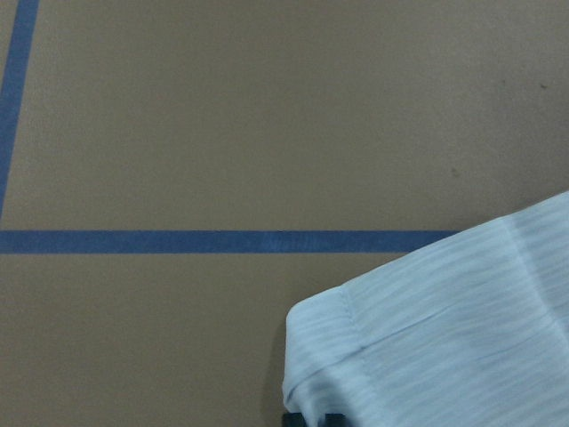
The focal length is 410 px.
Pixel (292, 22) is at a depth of 21.1 cm.
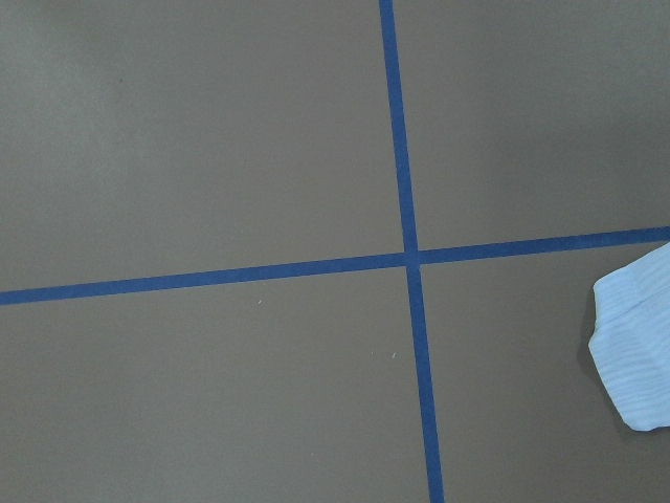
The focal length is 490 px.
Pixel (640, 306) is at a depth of 33.5 cm.
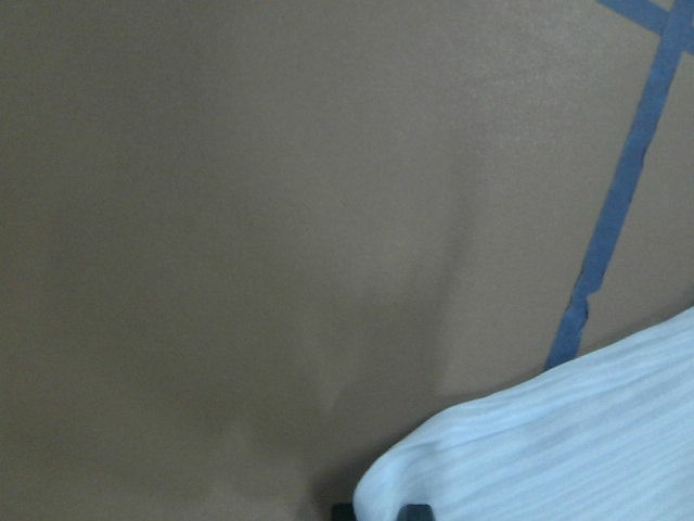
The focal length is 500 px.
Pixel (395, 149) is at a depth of 16.4 cm.
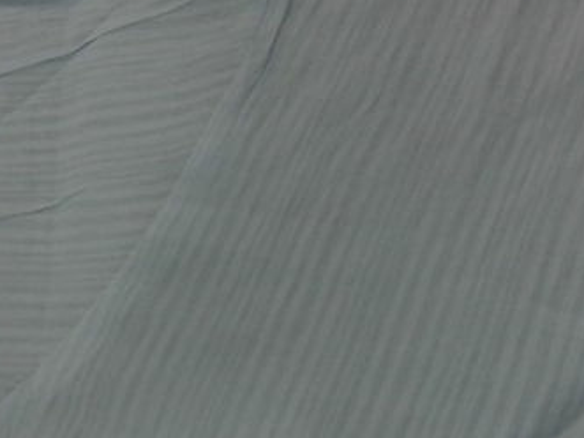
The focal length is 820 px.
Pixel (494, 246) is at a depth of 23.8 cm.
